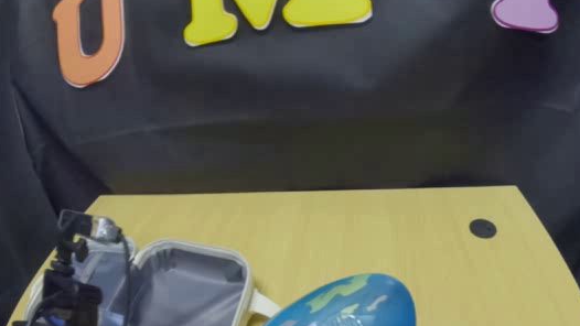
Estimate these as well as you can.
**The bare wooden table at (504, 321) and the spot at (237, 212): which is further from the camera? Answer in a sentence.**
Between the bare wooden table at (504, 321) and the spot at (237, 212), the object deeper in the scene is the spot at (237, 212).

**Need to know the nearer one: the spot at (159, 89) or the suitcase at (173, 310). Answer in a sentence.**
Between the spot at (159, 89) and the suitcase at (173, 310), the one closer to the camera is the suitcase at (173, 310).

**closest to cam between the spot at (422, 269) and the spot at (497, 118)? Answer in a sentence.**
The nearer to the camera, of the spot at (422, 269) and the spot at (497, 118), is the spot at (422, 269).

